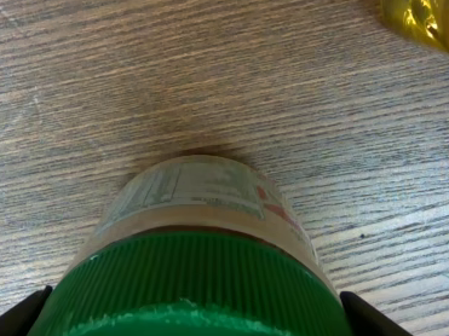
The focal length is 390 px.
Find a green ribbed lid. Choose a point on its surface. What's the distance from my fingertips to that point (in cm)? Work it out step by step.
Where the fingertips would meet: at (193, 311), depth ≈ 9.5 cm
Green ribbed lid: at (191, 307), depth ≈ 6.0 cm
Forward = object depth − fingertip depth = 6.0 − 9.5 = -3.5 cm
Right of the fingertips ≈ 0.0 cm
Down from the fingertips ≈ -1.3 cm
Total distance = √(forward² + right² + down²) = √((-3.5)² + 0.0² + (-1.3)²) = 3.7 cm
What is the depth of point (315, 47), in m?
0.123
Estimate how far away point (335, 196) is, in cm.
14.1
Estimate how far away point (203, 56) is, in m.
0.121
